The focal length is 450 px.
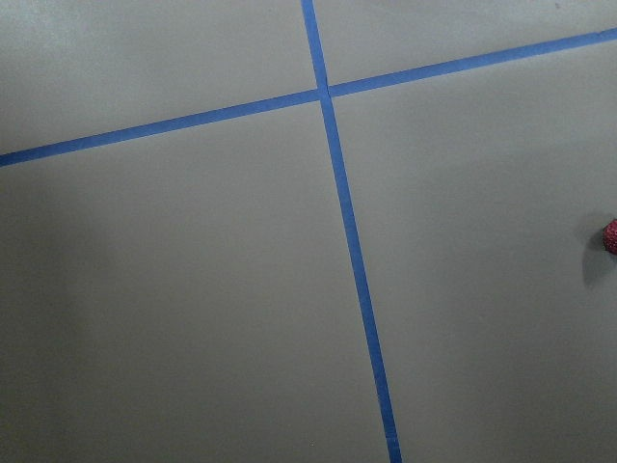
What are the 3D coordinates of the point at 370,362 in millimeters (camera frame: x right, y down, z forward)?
(53, 110, 384)

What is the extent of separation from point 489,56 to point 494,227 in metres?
0.144

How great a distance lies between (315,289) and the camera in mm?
385

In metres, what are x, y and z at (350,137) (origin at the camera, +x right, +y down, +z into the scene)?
(0.035, -0.082, 0.382)

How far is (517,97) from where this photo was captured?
377 millimetres

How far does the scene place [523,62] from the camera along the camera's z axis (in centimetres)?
37.7

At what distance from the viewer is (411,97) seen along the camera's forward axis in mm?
380

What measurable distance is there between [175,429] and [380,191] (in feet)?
0.892

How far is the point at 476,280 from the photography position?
38.1 cm

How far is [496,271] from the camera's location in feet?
1.247

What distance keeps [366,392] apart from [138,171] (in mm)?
274

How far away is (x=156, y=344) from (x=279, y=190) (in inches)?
6.74

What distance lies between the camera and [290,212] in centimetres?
38.5

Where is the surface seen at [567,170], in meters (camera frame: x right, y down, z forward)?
(0.217, -0.054, 0.377)

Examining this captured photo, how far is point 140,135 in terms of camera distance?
0.388 m

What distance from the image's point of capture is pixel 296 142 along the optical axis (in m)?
0.384

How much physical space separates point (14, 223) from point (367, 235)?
0.308m

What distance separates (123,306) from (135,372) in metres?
0.059
